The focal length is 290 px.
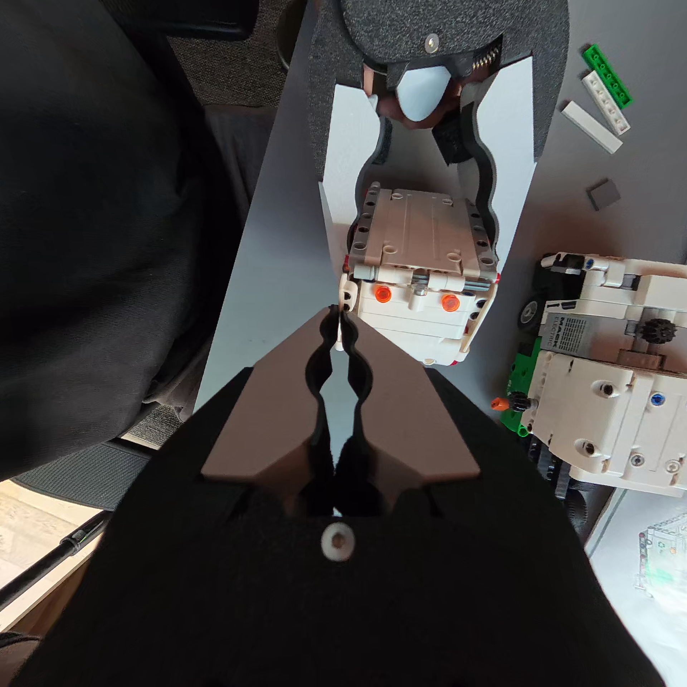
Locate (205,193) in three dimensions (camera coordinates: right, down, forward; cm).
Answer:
(-15.8, -17.2, 33.0)

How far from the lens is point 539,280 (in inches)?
8.28

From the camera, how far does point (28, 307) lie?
20.2cm

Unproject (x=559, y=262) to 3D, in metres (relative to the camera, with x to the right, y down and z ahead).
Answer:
(0.130, -0.049, 0.174)

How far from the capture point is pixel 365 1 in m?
0.114

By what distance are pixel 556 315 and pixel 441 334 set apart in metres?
0.092

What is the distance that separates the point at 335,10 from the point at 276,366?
14.8 cm

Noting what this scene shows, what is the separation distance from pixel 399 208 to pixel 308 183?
3.93 inches

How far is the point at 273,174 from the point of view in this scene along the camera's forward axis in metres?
0.240

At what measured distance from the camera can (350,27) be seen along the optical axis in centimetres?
11.8

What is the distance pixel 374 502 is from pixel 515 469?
0.205m

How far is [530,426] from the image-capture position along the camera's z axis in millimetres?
192

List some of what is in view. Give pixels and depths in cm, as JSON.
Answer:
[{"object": "green plate", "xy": [606, 74], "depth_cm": 20.2}, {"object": "grey tile", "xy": [602, 193], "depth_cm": 21.2}, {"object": "instruction booklet", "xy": [650, 565], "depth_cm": 24.0}]

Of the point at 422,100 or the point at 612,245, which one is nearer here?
the point at 422,100

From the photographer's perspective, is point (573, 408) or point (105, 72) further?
point (105, 72)

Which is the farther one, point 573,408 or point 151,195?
point 151,195

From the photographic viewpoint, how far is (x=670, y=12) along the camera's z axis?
0.641ft

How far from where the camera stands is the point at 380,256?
14.4cm
